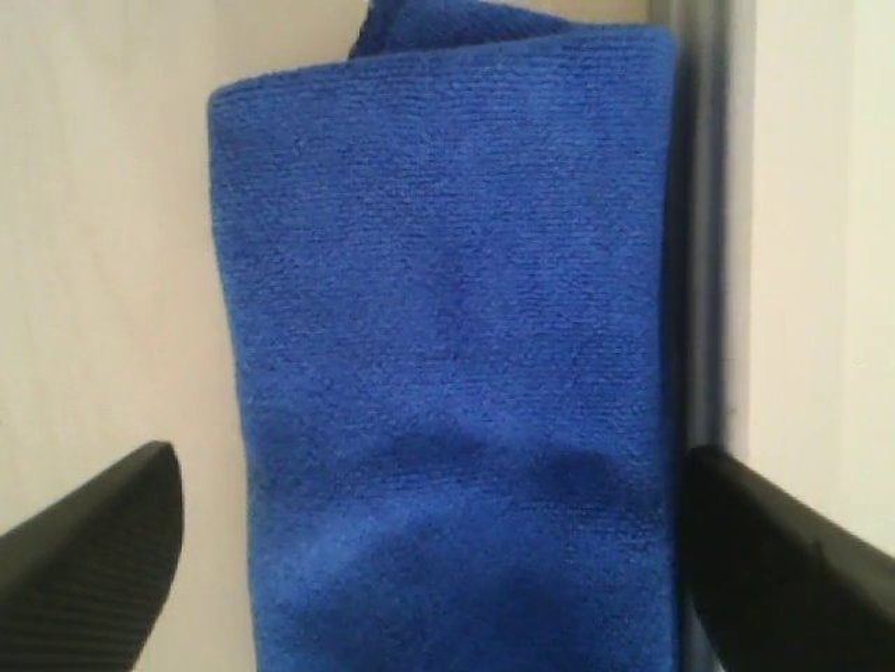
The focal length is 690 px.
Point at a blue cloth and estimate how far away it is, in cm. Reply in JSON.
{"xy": [437, 203], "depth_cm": 12.0}
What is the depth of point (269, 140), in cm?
12.1
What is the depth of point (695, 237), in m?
0.141
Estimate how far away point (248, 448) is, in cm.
12.9
